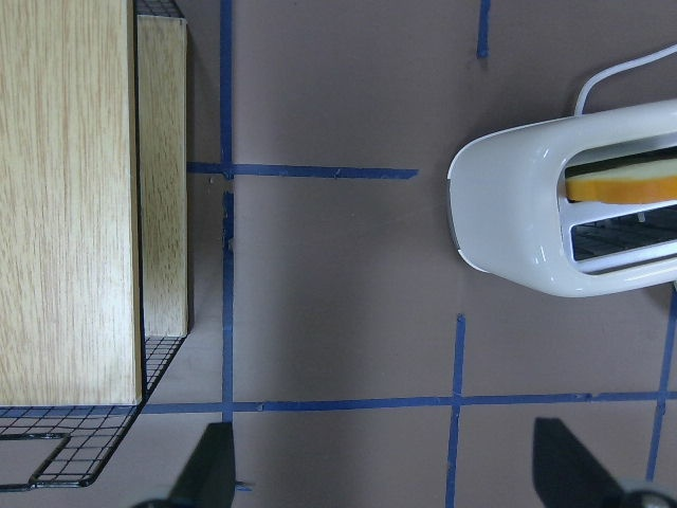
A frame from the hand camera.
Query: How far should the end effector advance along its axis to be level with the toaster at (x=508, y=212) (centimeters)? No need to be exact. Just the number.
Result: 21
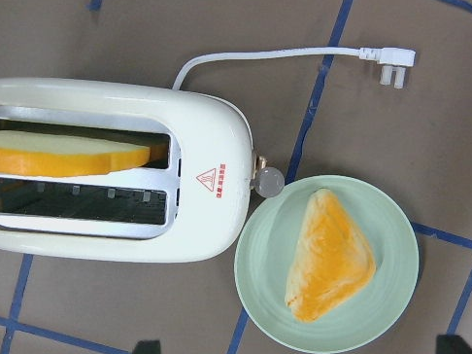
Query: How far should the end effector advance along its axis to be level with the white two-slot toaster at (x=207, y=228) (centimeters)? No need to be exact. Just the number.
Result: 18
